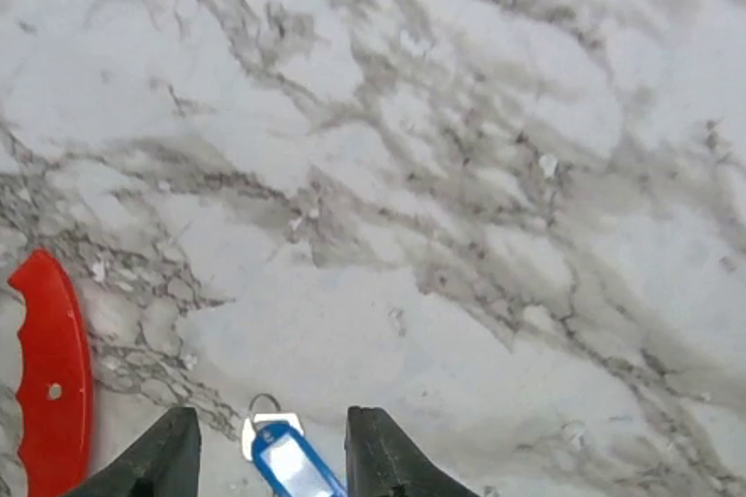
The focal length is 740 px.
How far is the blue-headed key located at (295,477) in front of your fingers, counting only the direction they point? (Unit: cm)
6.0 centimetres
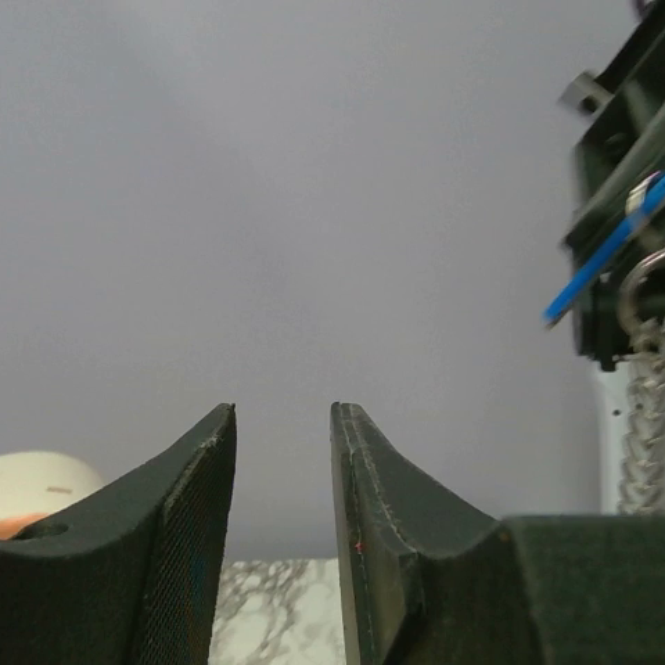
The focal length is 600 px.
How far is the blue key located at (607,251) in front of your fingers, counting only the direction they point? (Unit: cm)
1.7 centimetres
